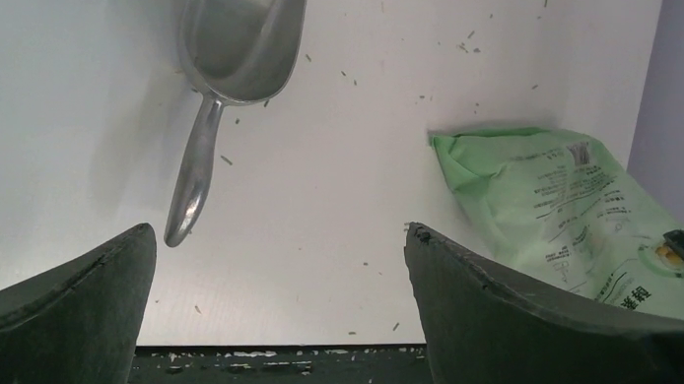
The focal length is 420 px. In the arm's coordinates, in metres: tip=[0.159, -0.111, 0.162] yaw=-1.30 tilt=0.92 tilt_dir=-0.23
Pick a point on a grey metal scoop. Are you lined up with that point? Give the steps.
Grey metal scoop: at (239, 32)
Spot straight below the gripper: (176, 194)
Gap right in the picture ≈ 0.064 m
Gap up in the picture ≈ 0.107 m
Picture right, in the arm's axes = (cos(yaw), sin(yaw)) = (cos(-1.30), sin(-1.30)) = (0.267, -0.964)
Picture up, in the arm's axes = (-sin(yaw), cos(yaw)) = (0.964, 0.267)
Move = gap right * picture right + gap up * picture up = 0.064 * (0.267, -0.964) + 0.107 * (0.964, 0.267) = (0.120, -0.033) m
Target = tip + move = (0.159, -0.111) + (0.120, -0.033) = (0.279, -0.144) m
Distance to move = sqrt(0.120^2 + (-0.033)^2) = 0.124 m
Lined up (within 0.02 m)? 0.124 >= 0.02, so no
